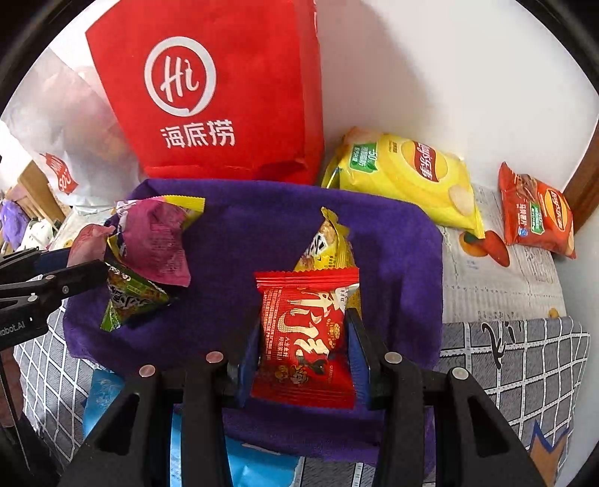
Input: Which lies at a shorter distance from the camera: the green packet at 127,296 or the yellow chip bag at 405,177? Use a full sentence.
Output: Comparing how far the green packet at 127,296 and the yellow chip bag at 405,177 are from the camera, the nearer is the green packet.
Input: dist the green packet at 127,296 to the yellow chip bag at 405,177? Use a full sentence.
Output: The actual distance between the green packet at 127,296 and the yellow chip bag at 405,177 is close to 27.4cm.
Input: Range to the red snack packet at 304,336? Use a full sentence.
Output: The range from the camera to the red snack packet at 304,336 is 9.6cm.
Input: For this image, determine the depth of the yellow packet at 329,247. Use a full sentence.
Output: The picture puts the yellow packet at 329,247 at a depth of 14.4cm.
